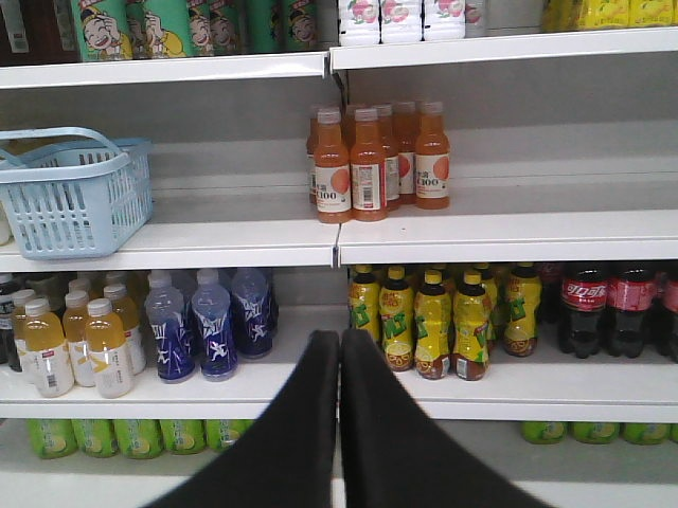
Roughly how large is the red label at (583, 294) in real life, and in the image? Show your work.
True size: about 5.7 cm
Edges: (582, 311), (585, 282)
Size in the image = sqrt((585 - 582)^2 + (311 - 282)^2) = 29 px
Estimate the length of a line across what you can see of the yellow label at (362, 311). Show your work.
True size: about 5.4 cm
Edges: (351, 311), (378, 311)
Size in the image = 378 - 351 = 27 px
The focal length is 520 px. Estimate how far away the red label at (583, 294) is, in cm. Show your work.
Distance = focal length * true size / size in the image = 520 * 5.7 / 29 = 102.2 cm
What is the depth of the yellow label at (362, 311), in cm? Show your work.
Distance = focal length * true size / size in the image = 520 * 5.4 / 27 = 104.0 cm
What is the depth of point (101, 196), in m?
0.81
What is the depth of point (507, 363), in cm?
101.4
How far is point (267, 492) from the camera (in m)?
0.06
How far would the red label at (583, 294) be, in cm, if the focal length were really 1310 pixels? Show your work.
Distance = focal length * true size / size in the image = 1310 * 5.7 / 29 = 257.5 cm
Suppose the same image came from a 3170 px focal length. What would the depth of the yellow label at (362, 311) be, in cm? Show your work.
Distance = focal length * true size / size in the image = 3170 * 5.4 / 27 = 634.0 cm
